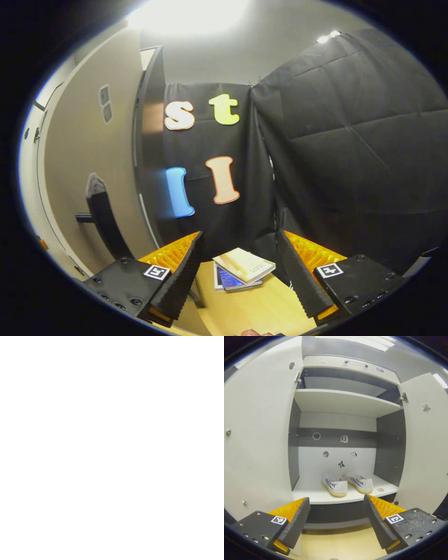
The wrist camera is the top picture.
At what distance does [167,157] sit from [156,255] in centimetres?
72.8

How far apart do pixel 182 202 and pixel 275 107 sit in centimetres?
77.2

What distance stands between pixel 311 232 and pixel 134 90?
948 mm

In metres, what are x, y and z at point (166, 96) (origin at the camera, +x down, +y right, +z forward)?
(-0.527, -0.389, 0.827)

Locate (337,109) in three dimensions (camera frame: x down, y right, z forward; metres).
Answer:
(-0.255, 0.414, 0.396)

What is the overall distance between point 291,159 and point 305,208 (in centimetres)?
29.8

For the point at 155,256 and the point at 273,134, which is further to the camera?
the point at 273,134

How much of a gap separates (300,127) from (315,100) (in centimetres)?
16.4

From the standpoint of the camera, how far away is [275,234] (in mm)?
843

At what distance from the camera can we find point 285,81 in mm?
638

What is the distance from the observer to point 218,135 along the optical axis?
905 mm

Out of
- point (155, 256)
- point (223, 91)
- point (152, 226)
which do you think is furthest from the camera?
point (223, 91)

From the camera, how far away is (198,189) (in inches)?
32.07

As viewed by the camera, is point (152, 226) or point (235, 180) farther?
point (235, 180)

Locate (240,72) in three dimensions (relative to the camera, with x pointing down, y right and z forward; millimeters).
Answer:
(-960, 112, 1059)

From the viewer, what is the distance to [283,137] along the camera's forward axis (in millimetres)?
730

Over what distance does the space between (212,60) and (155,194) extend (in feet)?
4.469

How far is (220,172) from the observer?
87.5 centimetres

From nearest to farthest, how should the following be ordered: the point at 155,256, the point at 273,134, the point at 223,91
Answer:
the point at 155,256 < the point at 273,134 < the point at 223,91

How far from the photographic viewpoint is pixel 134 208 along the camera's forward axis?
254 mm

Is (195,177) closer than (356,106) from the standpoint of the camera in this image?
No

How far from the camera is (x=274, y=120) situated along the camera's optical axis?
2.562ft

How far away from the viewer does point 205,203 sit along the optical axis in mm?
818
